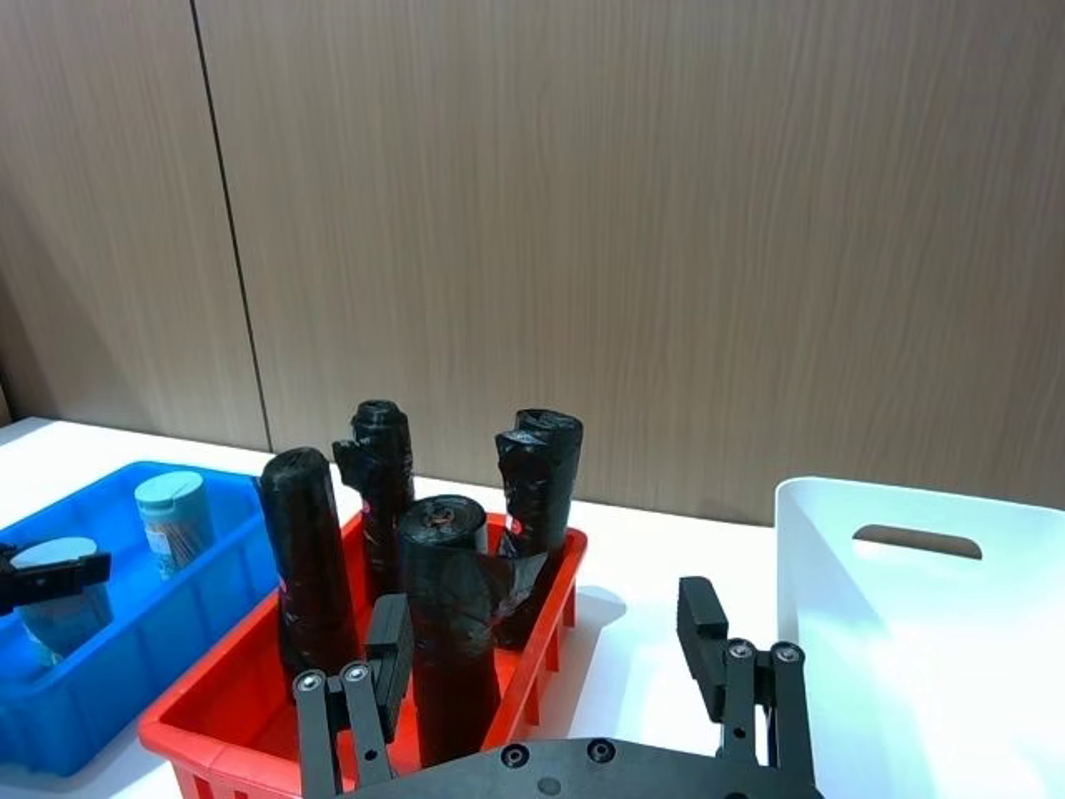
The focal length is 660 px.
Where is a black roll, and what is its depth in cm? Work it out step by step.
Location: (317, 628)
Endpoints: (278, 573), (344, 565)
Apparent size = √((344 - 278)² + (573 - 565)²) = 66 px
True size ≈ 3.7 cm
Depth = focal length × true size / apparent size = 660 × 3.7 / 66 = 37.0 cm
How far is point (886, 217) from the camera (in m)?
0.489
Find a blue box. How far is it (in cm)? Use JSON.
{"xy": [60, 711], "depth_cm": 35.3}
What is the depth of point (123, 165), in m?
0.687
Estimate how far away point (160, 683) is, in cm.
41.9
